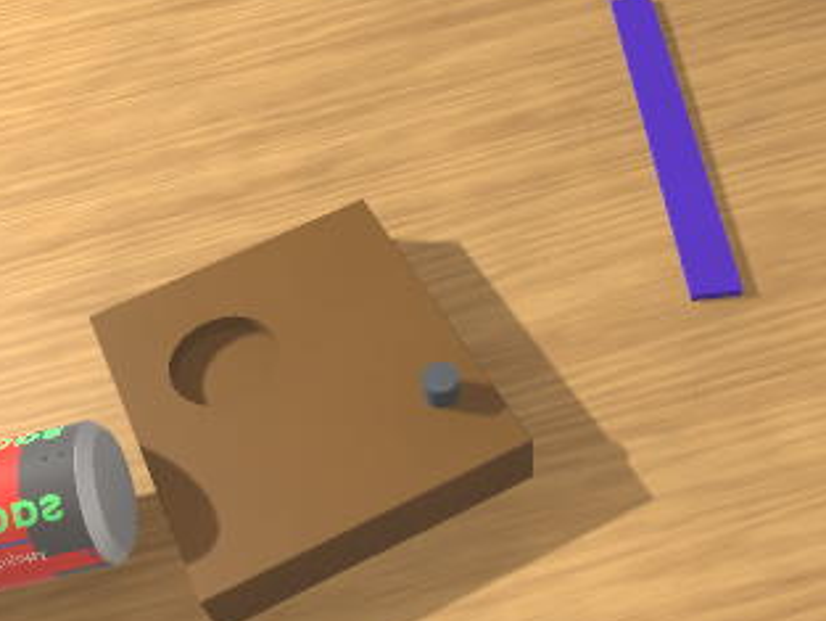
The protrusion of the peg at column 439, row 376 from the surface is 1.0 centimeters.
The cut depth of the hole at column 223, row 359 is 0.8 centimeters.
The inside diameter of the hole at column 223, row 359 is 4.4 centimeters.
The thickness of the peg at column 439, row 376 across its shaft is 1.4 centimeters.
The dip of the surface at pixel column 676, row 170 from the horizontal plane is 0°.
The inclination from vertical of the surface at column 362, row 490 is 90°.
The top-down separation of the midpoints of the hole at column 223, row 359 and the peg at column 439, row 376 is 8.9 centimeters.
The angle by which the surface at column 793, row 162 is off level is 0°.
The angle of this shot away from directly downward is 41°.
